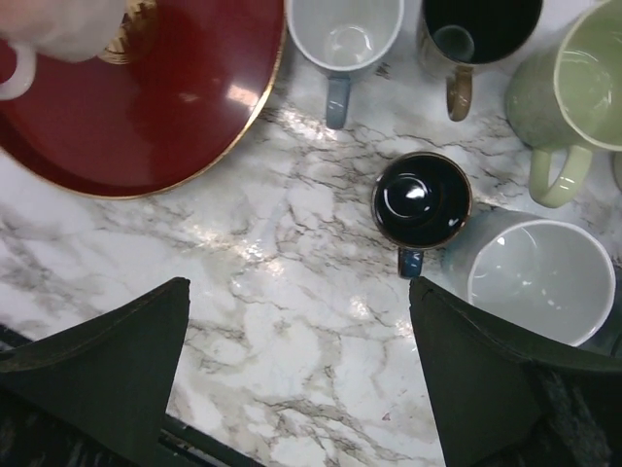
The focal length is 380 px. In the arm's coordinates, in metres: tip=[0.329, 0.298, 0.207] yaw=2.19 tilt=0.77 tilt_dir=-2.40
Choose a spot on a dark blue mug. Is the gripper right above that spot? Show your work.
Dark blue mug: at (422, 198)
Where the gripper would land: (333, 235)
Error right in the picture ≈ 0.073 m
Error up in the picture ≈ 0.032 m
Picture right, in the arm's axes = (cos(yaw), sin(yaw)) = (cos(2.19), sin(2.19)) = (-0.580, 0.814)
Picture up, in the arm's axes = (-sin(yaw), cos(yaw)) = (-0.814, -0.580)
Move = error right × picture right + error up × picture up = 0.073 × (-0.580, 0.814) + 0.032 × (-0.814, -0.580) = (-0.068, 0.041) m
Goal = tip + move = (0.329, 0.298) + (-0.068, 0.041) = (0.261, 0.339) m
Distance to move = √((-0.068)² + 0.041²) = 0.079 m
Lined up (within 0.02 m)? 0.079 ≥ 0.02, so no
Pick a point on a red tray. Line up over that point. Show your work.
Red tray: at (107, 130)
Where the gripper would land: (333, 235)
Error right in the picture ≈ -0.202 m
Error up in the picture ≈ 0.095 m
Picture right, in the arm's axes = (cos(yaw), sin(yaw)) = (cos(2.19), sin(2.19)) = (-0.580, 0.814)
Picture up, in the arm's axes = (-sin(yaw), cos(yaw)) = (-0.814, -0.580)
Move = error right × picture right + error up × picture up = -0.202 × (-0.580, 0.814) + 0.095 × (-0.814, -0.580) = (0.040, -0.220) m
Goal = tip + move = (0.329, 0.298) + (0.040, -0.220) = (0.369, 0.078) m
Distance to move = √(0.040² + (-0.220)²) = 0.224 m
Lined up to begin with (within 0.02 m)? 0.224 ≥ 0.02, so no
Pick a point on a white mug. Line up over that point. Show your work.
White mug: at (63, 29)
Where the gripper would land: (333, 235)
Error right in the picture ≈ -0.144 m
Error up in the picture ≈ 0.131 m
Picture right, in the arm's axes = (cos(yaw), sin(yaw)) = (cos(2.19), sin(2.19)) = (-0.580, 0.814)
Picture up, in the arm's axes = (-sin(yaw), cos(yaw)) = (-0.814, -0.580)
Move = error right × picture right + error up × picture up = -0.144 × (-0.580, 0.814) + 0.131 × (-0.814, -0.580) = (-0.023, -0.193) m
Goal = tip + move = (0.329, 0.298) + (-0.023, -0.193) = (0.306, 0.105) m
Distance to move = √((-0.023)² + (-0.193)²) = 0.194 m
Lined up to begin with (within 0.02 m)? 0.194 ≥ 0.02, so no
